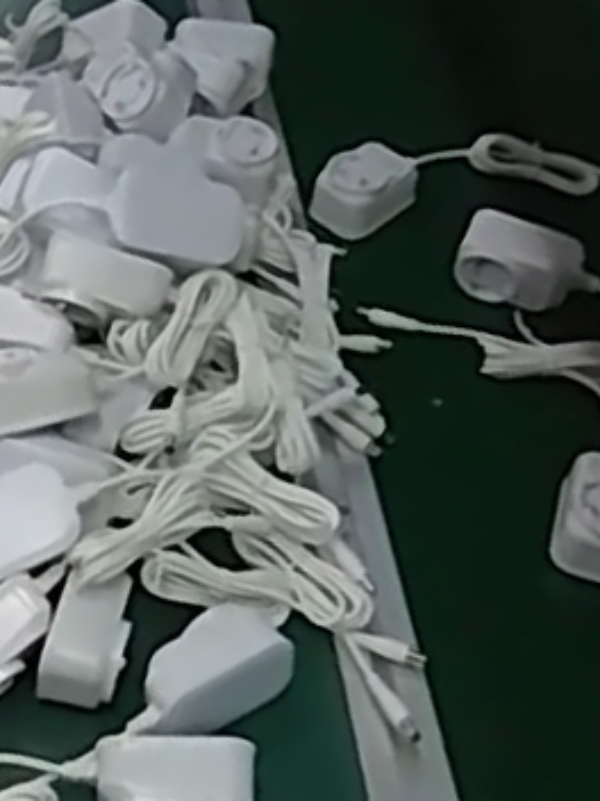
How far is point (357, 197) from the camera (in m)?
0.844
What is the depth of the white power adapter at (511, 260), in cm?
80.8
